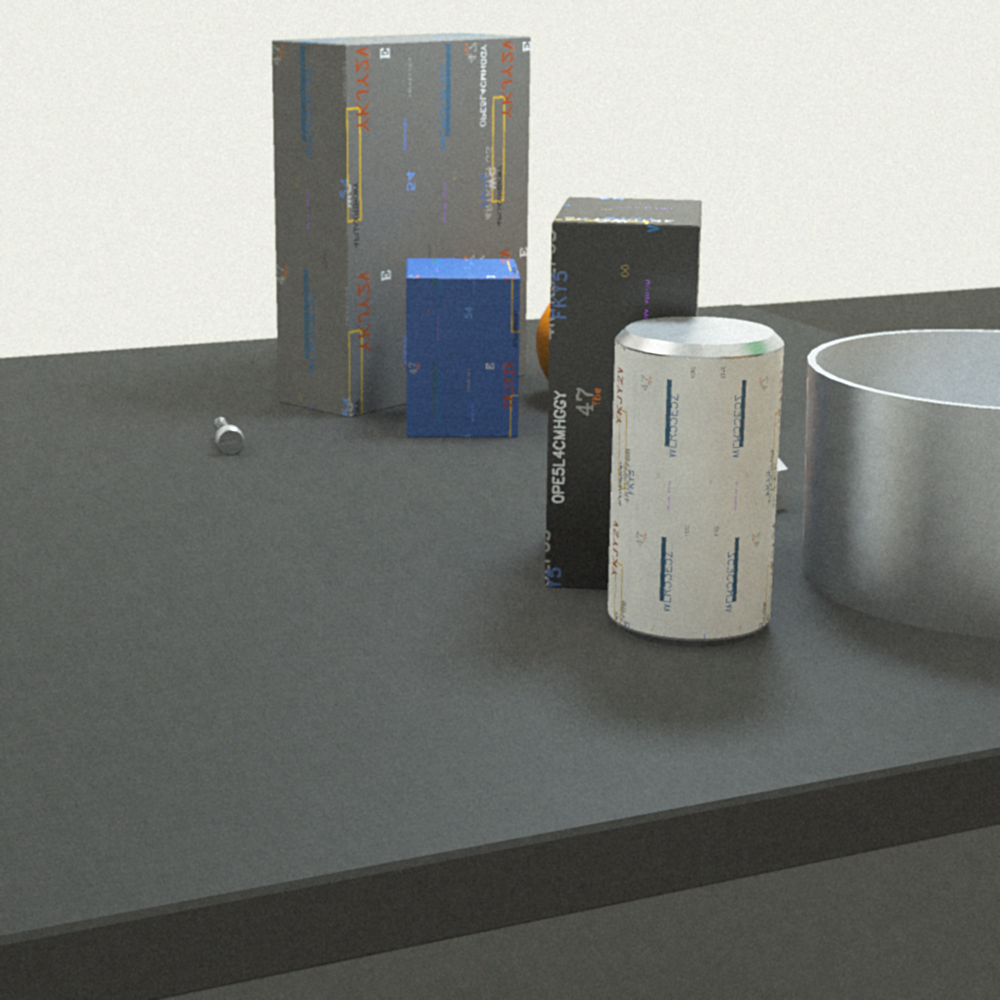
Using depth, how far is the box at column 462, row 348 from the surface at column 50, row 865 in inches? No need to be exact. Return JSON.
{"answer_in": 22}
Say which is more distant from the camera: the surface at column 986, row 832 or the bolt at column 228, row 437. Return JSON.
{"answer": "surface at column 986, row 832"}
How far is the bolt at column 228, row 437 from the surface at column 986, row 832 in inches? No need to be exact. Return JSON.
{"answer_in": 69}
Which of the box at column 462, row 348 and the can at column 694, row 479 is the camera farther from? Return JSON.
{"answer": "box"}
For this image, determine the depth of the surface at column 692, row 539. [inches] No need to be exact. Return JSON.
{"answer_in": 31}
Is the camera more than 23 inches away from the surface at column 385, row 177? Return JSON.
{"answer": true}
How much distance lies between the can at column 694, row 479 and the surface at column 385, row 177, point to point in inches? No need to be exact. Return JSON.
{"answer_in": 17}
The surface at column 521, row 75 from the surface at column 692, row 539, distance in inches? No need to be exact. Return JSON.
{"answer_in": 21}
